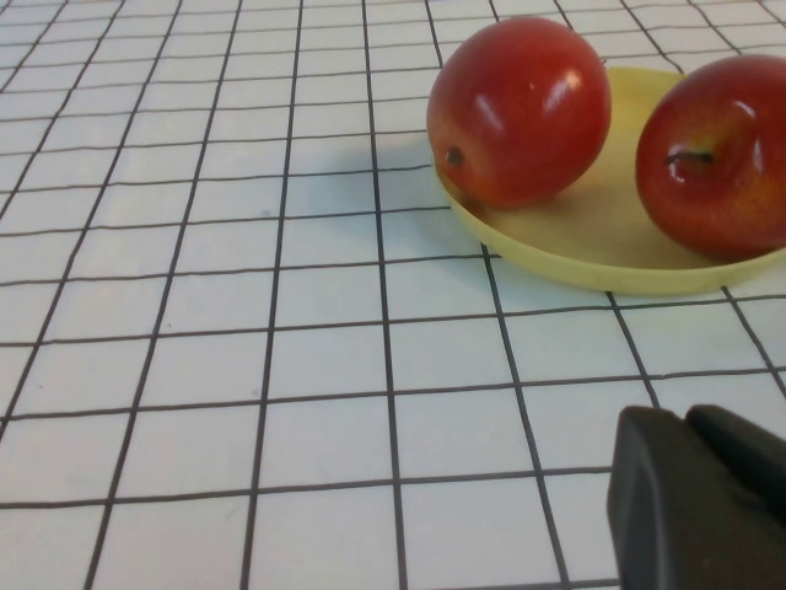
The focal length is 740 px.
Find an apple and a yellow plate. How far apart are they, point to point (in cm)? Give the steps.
Apple: pixel (710, 153), depth ≈ 28.1 cm
Yellow plate: pixel (593, 239), depth ≈ 34.0 cm
Offset across the image ≈ 3.8 cm
Depth offset = 34.0 − 28.1 = 5.9 cm
Total distance = √(offset across the image² + depth offset²) = √(3.8² + 5.9²) = 7.0 cm
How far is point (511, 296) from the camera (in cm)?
31.7
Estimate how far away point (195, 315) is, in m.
0.318
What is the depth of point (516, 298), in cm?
31.6
